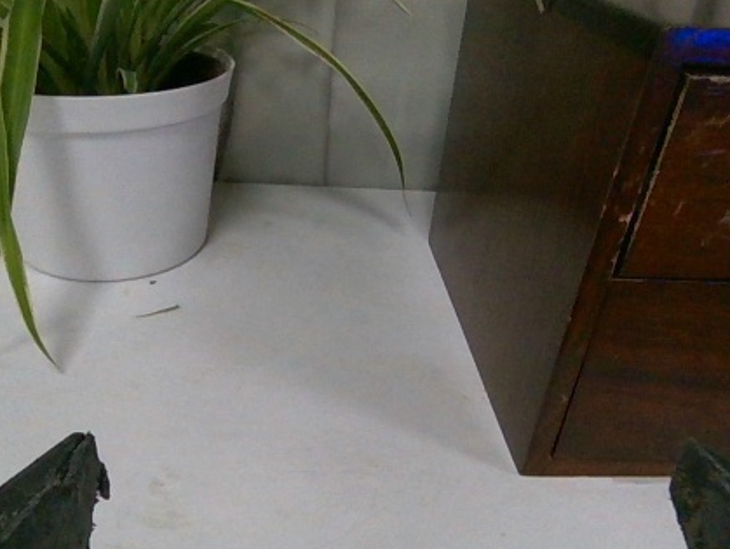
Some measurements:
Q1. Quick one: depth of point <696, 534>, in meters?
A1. The camera is 0.094m from point <696, 534>.

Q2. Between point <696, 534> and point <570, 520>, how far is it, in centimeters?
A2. ~24.5cm

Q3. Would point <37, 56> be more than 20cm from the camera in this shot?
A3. Yep.

